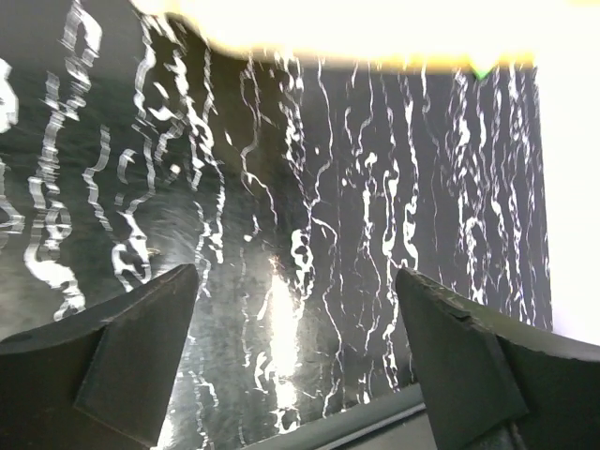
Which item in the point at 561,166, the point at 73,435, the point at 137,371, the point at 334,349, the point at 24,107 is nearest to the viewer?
the point at 73,435

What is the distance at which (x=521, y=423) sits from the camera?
72 millimetres

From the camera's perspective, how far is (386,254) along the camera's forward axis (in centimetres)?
45.2

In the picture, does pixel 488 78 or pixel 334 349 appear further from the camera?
pixel 488 78

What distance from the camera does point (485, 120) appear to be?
1.940 ft

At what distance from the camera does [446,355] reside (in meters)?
0.106

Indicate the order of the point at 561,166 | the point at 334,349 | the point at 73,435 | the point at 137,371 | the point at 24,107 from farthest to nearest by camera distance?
the point at 561,166 > the point at 334,349 > the point at 24,107 > the point at 137,371 > the point at 73,435

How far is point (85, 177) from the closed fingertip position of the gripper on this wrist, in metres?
0.216

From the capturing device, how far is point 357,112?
43.6 centimetres

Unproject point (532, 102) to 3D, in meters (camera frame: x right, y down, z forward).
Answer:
(0.437, -0.238, 0.685)

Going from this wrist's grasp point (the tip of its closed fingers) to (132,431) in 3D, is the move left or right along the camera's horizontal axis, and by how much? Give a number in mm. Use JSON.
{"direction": "left", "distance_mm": 43}

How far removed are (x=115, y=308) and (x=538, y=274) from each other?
75.3 centimetres

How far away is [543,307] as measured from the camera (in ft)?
2.199

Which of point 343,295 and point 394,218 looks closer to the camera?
point 343,295

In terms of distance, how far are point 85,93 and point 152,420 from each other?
26.7 cm

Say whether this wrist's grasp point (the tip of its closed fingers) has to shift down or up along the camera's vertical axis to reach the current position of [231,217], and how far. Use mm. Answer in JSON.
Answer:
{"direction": "up", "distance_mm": 29}

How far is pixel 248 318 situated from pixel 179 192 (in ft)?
0.436

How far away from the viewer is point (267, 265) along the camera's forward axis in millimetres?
361

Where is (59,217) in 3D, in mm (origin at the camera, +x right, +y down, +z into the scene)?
(-179, -8, 268)

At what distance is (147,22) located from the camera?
0.309 metres

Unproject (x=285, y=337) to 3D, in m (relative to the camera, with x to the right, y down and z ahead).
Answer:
(-0.016, 0.110, 0.369)

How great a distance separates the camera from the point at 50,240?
0.867ft

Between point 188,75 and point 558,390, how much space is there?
0.344 metres

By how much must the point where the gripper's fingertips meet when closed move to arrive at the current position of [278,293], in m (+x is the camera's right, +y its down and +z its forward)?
(-0.021, 0.046, 0.217)

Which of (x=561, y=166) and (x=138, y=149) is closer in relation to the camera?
(x=138, y=149)

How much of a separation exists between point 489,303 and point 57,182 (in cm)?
58.8

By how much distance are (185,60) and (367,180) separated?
0.772 ft
